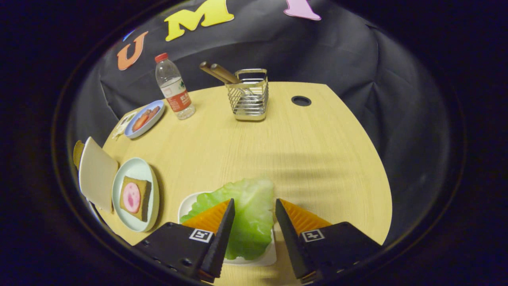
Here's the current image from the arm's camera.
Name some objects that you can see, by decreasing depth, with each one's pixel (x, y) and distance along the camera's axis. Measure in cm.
metal wire basket: [248, 99]; 26.8 cm
plastic water bottle: [168, 78]; 20.6 cm
wooden handled utensil: [216, 68]; 14.4 cm
wooden handled utensil: [205, 66]; 13.6 cm

